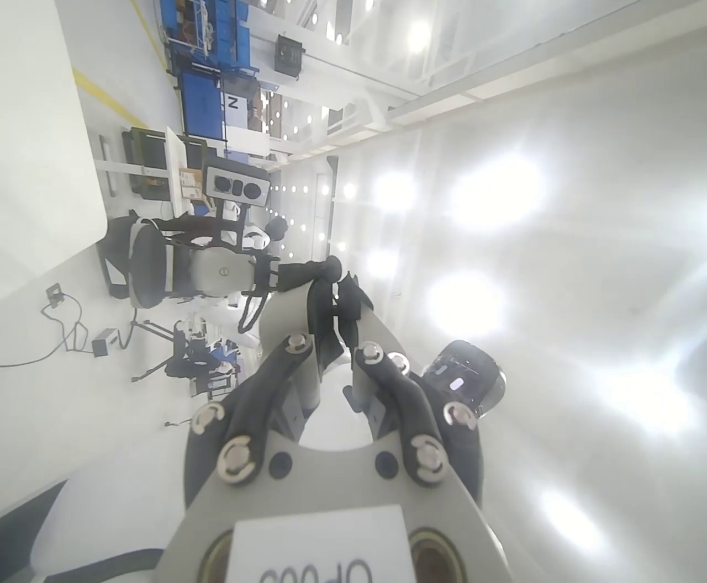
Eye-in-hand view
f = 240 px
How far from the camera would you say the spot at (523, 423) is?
about 13.9 ft
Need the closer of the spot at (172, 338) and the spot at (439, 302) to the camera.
the spot at (172, 338)
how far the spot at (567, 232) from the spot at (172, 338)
about 18.4 ft
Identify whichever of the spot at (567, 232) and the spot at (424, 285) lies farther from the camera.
the spot at (424, 285)
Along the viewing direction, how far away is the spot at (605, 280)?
about 10.8 ft
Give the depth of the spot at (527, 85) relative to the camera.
about 12.6 ft
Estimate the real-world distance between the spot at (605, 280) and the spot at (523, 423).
about 8.7 ft
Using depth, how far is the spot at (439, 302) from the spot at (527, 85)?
about 12.6 ft
